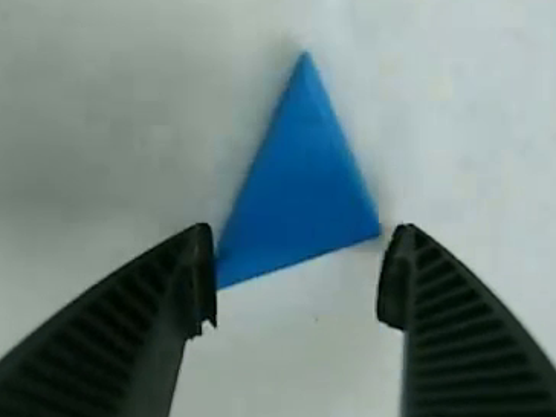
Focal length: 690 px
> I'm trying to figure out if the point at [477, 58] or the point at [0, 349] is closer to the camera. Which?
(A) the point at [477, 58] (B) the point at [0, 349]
A
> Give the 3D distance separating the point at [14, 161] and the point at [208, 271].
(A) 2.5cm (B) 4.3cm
B
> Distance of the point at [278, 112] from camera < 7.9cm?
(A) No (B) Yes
A
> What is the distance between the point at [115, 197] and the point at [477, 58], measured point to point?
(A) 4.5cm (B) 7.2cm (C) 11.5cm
B
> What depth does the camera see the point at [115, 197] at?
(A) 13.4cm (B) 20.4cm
A
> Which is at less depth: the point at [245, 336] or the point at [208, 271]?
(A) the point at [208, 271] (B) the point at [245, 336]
A
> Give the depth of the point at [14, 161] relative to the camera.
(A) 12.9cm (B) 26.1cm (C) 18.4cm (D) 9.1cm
A
